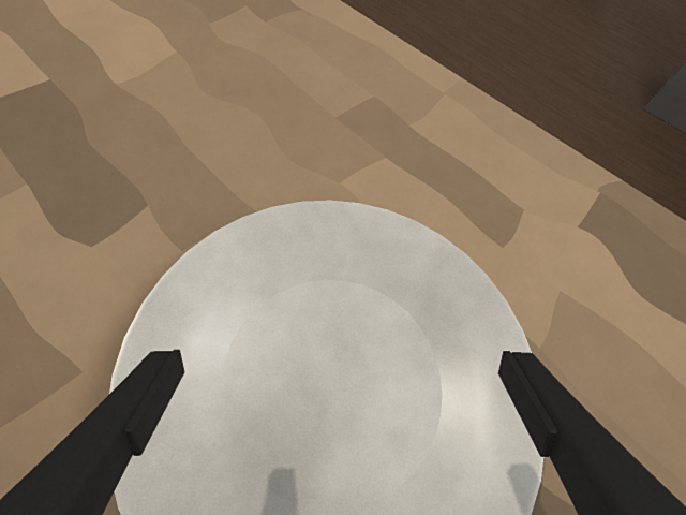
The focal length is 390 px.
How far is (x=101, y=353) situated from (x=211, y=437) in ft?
0.236

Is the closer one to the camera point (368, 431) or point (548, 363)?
point (368, 431)

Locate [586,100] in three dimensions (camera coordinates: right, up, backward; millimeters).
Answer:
(1165, 750, -1863)

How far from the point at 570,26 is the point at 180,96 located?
8.652 ft

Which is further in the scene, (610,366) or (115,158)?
(115,158)

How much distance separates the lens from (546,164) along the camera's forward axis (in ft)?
0.968

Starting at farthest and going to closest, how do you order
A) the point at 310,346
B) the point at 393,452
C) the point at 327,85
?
the point at 327,85, the point at 310,346, the point at 393,452

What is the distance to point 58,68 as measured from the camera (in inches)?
11.43

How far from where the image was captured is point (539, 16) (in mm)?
2206

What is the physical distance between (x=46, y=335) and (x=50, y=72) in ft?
0.684

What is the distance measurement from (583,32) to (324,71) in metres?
2.540

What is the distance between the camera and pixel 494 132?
30.7cm

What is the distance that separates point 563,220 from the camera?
0.269 meters

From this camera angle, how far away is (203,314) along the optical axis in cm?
19.7

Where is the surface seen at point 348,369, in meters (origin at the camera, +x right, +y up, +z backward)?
(0.003, -0.057, -0.199)

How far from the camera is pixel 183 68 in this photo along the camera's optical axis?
0.305 m

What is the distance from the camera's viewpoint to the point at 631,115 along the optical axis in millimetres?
1843

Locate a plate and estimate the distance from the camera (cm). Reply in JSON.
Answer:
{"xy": [330, 374], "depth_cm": 19.7}
